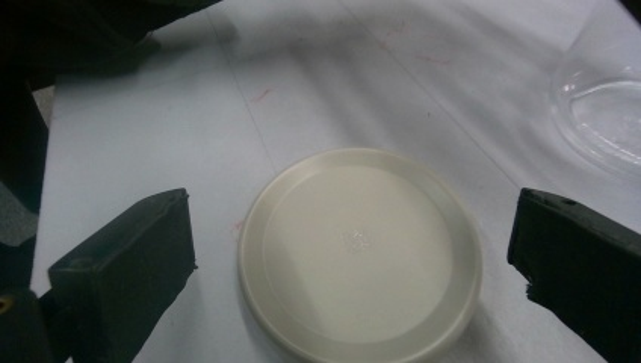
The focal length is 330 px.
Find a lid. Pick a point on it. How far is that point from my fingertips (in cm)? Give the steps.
Where the fingertips would meet: pixel (345, 206), depth ~ 11.2 cm
Lid: pixel (359, 253), depth ~ 13.0 cm
Forward = object depth - fingertip depth = 13.0 - 11.2 = 1.8 cm
Right of the fingertips ~ 0.7 cm
Down from the fingertips ~ 2.0 cm
Straight-line distance = sqrt(forward**2 + right**2 + down**2) = sqrt(1.8**2 + 0.7**2 + 2.0**2) = 2.8 cm
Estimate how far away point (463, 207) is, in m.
0.134
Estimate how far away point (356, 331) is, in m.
0.113
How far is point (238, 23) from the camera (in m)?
0.236
